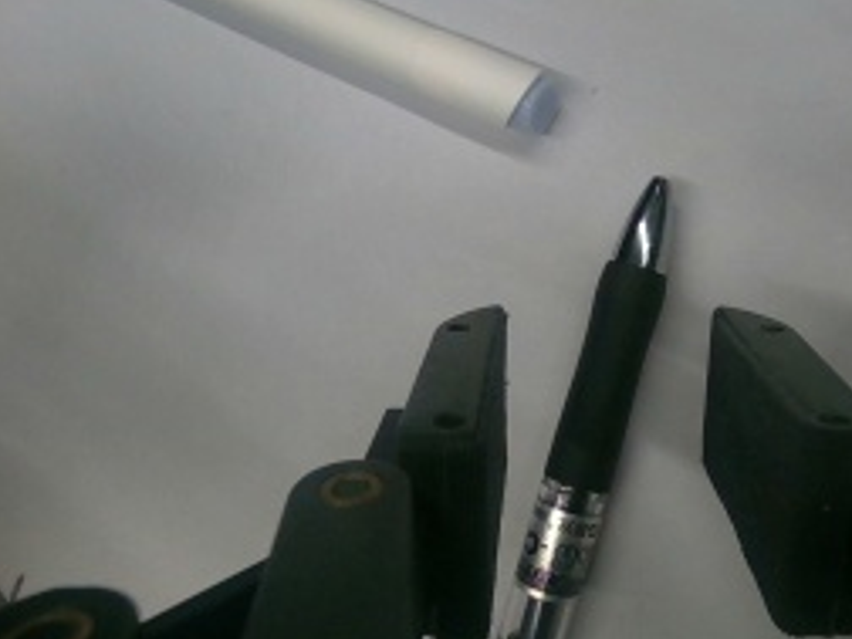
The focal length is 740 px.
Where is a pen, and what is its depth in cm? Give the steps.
Pixel: (566, 525)
Endpoints: (553, 450), (614, 469)
Apparent span = sqrt((614 - 553)^2 + (469 - 450)^2) = 64 px
Physical span ≈ 1.1 cm
Distance = focal length * physical span / apparent span = 740 * 1.1 / 64 = 12.7 cm
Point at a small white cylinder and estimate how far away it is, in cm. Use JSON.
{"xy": [451, 76], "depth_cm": 13.8}
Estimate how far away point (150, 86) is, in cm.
18.1
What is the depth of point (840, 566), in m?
0.063
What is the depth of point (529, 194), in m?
0.142
